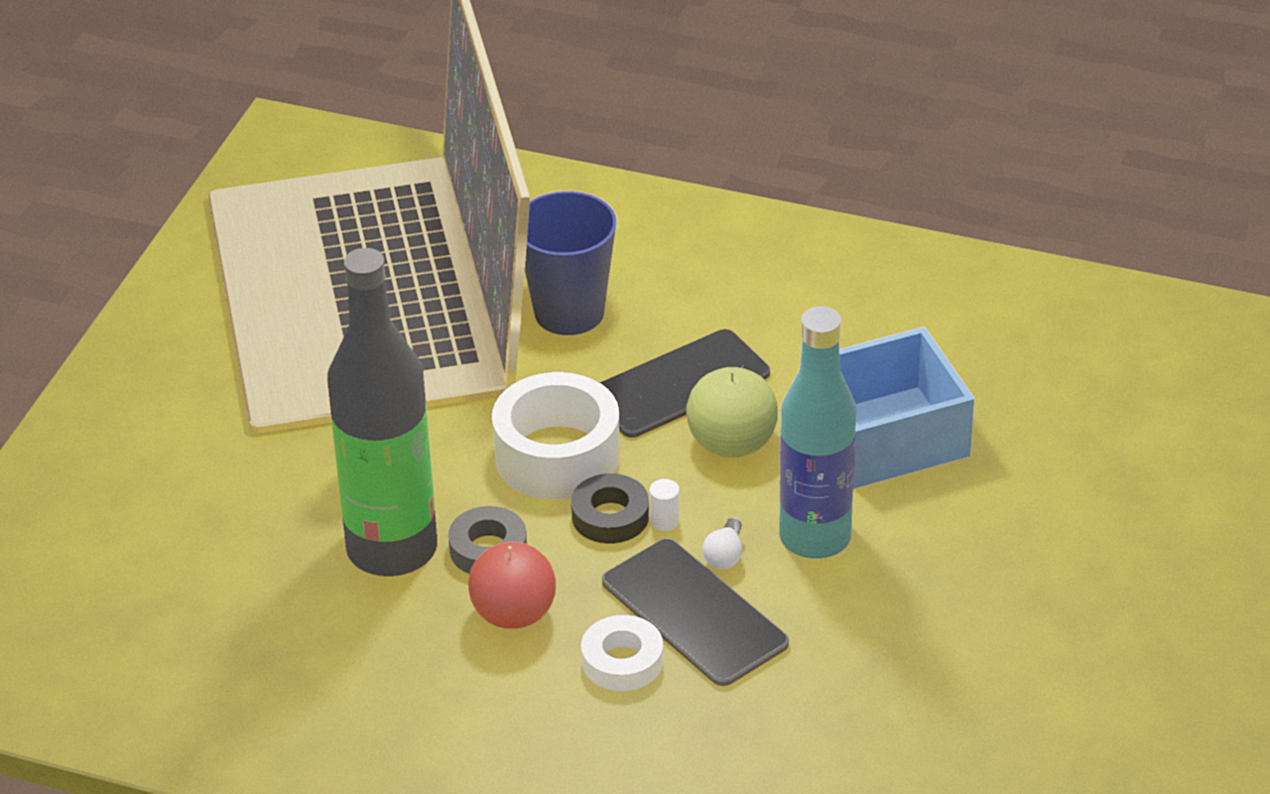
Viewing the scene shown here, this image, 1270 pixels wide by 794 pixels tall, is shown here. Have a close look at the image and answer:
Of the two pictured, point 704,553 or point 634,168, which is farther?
point 634,168

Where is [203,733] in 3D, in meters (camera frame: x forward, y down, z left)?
(2.417, 0.261, 0.334)

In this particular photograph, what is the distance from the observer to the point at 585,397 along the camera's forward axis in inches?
103.90

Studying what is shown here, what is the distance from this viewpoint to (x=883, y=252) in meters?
2.84

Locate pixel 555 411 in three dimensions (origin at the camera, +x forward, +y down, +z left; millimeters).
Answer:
(2662, 12, 68)

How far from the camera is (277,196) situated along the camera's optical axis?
2.90 m

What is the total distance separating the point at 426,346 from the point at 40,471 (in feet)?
1.15

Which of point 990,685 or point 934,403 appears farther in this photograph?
point 934,403

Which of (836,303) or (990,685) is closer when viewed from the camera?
(990,685)

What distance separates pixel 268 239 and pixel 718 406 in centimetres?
50.4

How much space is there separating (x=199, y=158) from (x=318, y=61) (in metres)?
0.27

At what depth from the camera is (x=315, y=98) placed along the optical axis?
14.284ft

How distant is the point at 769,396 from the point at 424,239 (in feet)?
1.35

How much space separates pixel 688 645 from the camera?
2466 millimetres

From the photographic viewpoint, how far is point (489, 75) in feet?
8.82

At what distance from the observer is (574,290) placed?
271.9 centimetres

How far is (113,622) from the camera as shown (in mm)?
2508
